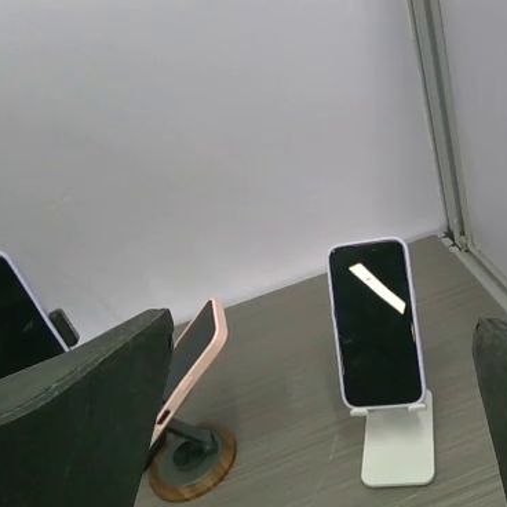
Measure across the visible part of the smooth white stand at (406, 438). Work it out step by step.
Real span ≈ 6.6 cm
Edge pixels: (364, 438), (433, 438)
Span in the image = 433 − 364 = 69 px
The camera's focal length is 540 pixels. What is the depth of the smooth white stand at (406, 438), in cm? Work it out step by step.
Distance from the camera = focal length × real span / span in the image = 540 × 6.6 / 69 = 51.7 cm
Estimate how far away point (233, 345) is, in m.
0.71
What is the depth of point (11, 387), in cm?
9.0
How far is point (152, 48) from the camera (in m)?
0.64
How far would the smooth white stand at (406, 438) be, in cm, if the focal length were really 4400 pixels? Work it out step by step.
Distance from the camera = focal length × real span / span in the image = 4400 × 6.6 / 69 = 420.9 cm
